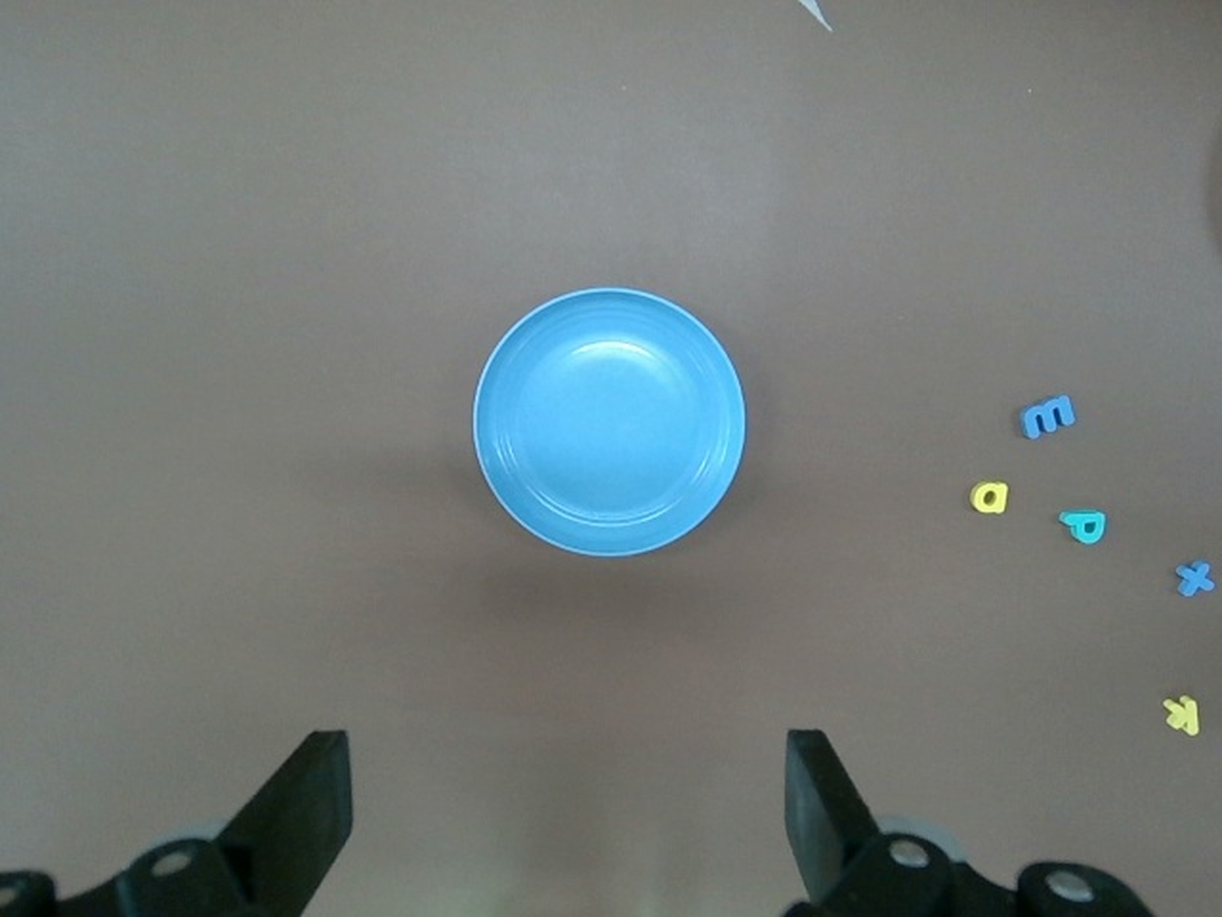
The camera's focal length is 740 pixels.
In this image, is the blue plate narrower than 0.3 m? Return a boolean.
true
